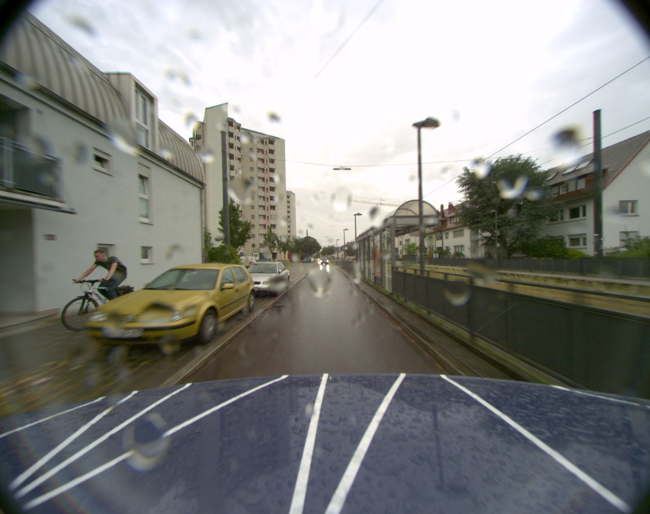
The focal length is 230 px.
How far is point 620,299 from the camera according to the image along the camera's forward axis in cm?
739

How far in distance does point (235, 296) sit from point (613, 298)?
12.0 meters

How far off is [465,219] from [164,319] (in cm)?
3189

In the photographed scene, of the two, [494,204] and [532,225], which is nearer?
[532,225]

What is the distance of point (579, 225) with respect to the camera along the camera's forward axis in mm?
22063

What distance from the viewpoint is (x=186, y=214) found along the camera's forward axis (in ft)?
37.9

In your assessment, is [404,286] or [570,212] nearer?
[404,286]

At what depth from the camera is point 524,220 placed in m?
22.5

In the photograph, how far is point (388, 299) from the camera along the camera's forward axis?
7.52 meters

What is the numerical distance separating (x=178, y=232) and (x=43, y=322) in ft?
19.7

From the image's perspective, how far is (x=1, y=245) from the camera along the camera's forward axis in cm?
548

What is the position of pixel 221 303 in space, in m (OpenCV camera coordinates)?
(-2.23, 0.93, 4.85)

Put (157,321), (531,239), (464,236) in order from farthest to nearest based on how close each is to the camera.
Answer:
1. (464,236)
2. (531,239)
3. (157,321)

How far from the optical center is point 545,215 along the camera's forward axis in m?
22.3

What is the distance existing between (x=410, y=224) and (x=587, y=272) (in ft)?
37.5

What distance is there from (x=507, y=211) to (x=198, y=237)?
3162cm

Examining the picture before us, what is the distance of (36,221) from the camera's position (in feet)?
18.3

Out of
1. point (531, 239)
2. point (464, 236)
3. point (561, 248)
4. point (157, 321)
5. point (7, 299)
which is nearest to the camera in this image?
point (157, 321)

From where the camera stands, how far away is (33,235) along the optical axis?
18.1ft

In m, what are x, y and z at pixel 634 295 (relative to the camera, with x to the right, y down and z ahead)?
(10.56, 1.24, 7.82)

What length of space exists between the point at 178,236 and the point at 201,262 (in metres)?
2.24

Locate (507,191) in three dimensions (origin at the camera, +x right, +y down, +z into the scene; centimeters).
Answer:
(1895, -711, 2388)

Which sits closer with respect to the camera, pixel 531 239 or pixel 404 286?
pixel 404 286
